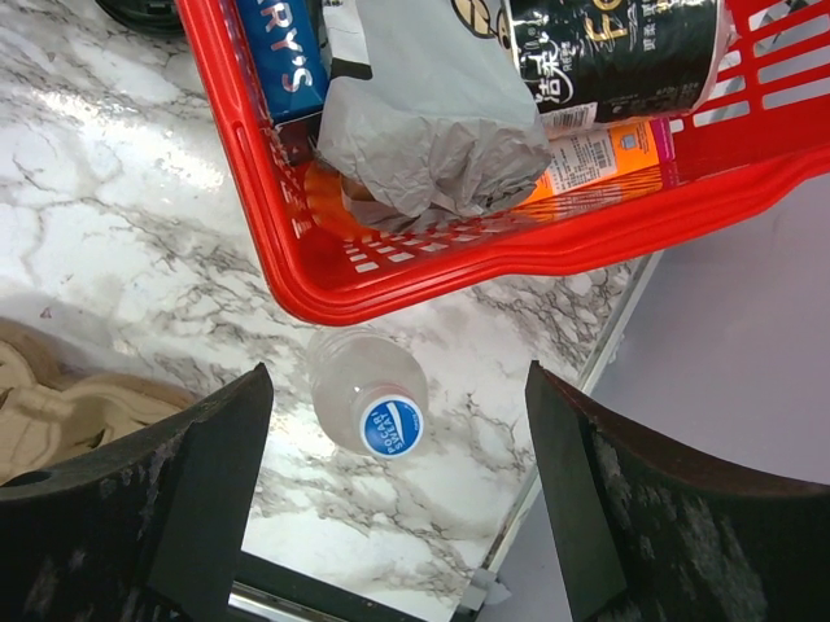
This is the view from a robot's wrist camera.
The lid appears at a camera distance of 22.2 cm.
The arm's lateral step to align the jaws with the lid is 0.5 cm left.
